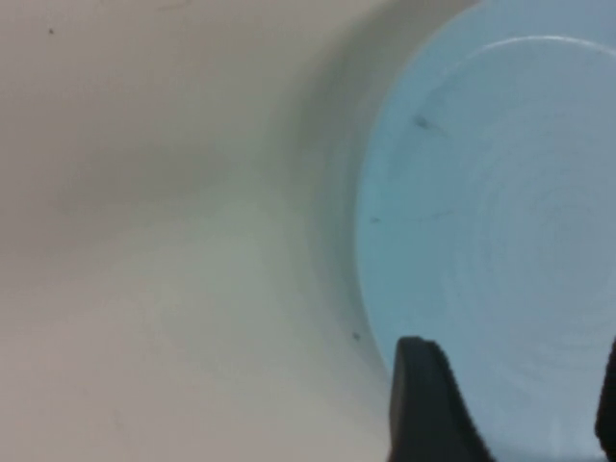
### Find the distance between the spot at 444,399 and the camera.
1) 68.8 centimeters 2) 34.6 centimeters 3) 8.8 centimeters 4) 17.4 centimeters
3

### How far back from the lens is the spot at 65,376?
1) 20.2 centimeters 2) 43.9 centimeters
1

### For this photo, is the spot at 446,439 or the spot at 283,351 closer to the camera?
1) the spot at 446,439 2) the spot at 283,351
1

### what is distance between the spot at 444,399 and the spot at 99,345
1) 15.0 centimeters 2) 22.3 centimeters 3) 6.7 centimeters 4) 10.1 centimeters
1

